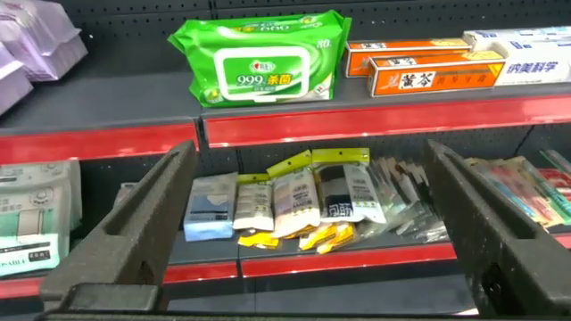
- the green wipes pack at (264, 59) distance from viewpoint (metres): 0.35
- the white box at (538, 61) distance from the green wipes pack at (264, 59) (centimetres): 39
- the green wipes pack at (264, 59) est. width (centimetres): 11
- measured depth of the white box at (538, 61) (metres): 0.42
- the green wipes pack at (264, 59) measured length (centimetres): 18
